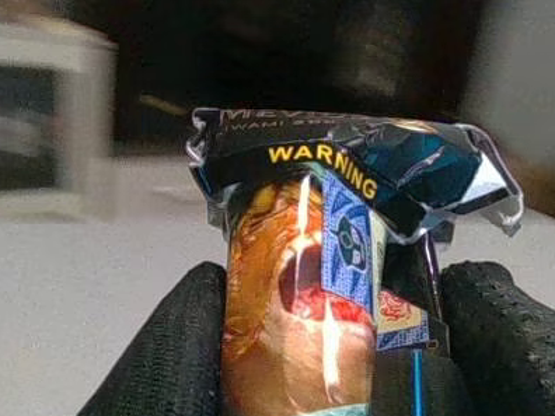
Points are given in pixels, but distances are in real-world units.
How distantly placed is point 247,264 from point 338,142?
25mm

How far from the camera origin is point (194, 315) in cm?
7.6

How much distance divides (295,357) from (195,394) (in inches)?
0.52

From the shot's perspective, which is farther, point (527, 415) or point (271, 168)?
point (271, 168)

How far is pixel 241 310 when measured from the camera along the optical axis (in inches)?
3.01

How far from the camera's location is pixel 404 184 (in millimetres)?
94

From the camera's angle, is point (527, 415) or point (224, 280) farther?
point (224, 280)

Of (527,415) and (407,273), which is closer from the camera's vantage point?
(527,415)

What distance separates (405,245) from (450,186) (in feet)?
0.04

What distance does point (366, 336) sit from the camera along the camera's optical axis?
0.08m

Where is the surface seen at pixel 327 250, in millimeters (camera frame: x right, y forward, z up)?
(7, 81, -6)

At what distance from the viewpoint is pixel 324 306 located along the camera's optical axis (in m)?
0.07

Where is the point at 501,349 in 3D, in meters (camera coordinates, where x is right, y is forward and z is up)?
(0.028, 0.071, -0.018)

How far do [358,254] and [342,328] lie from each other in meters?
0.01

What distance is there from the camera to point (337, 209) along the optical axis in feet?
0.28

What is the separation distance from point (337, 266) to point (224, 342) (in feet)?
0.06

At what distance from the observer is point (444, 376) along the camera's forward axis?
0.242 feet

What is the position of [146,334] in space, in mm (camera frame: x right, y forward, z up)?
(-17, 72, -16)

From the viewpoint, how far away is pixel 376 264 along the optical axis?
8.7 centimetres

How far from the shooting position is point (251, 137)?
9.2cm

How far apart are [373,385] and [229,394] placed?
0.063ft
